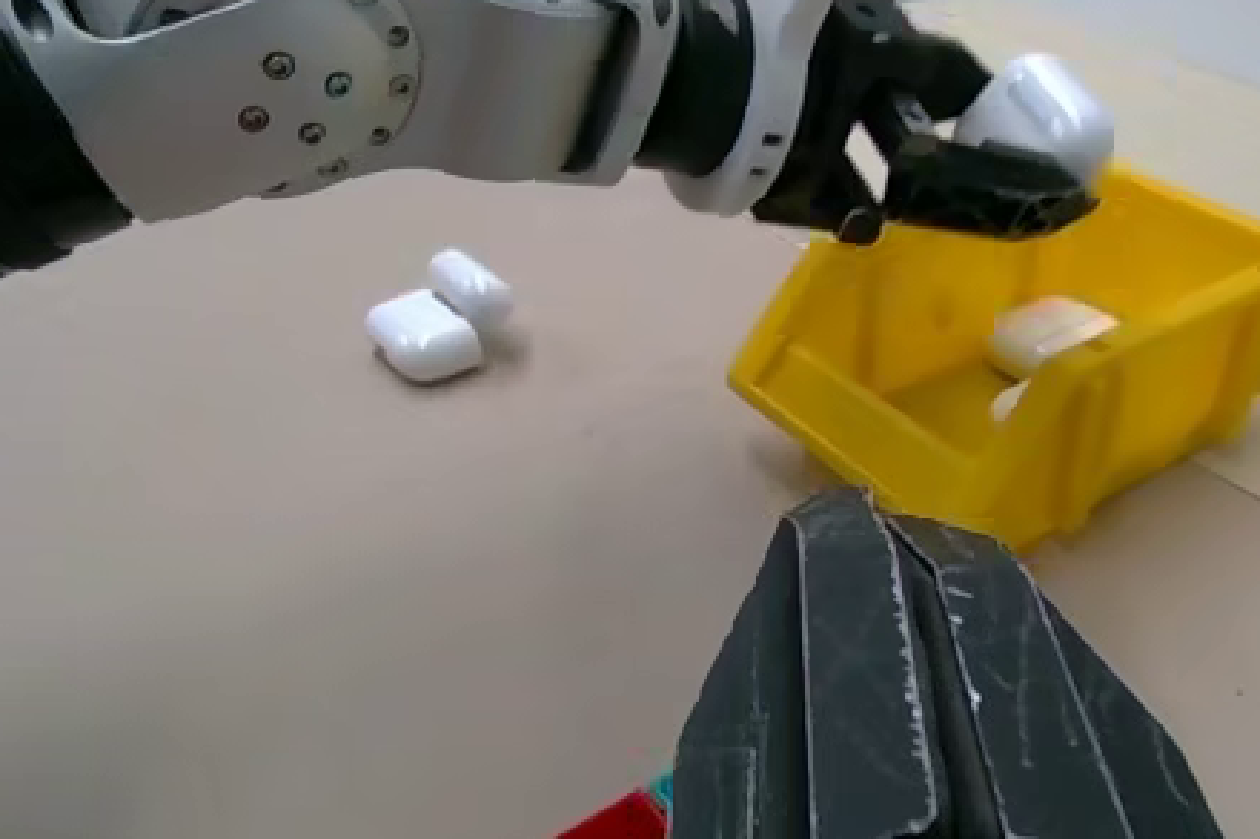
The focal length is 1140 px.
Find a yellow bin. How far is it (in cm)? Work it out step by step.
Position in the image: (897, 359)
Opposite edges: (807, 258), (1238, 428)
Size in pixels = √((1238 − 807)² + (428 − 258)²) = 463 px
True size ≈ 16.6 cm
Distance = focal length × true size / size in pixels = 1140 × 16.6 / 463 = 40.9 cm
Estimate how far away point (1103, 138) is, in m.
0.34
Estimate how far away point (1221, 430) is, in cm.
41.0
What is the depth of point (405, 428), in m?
0.43
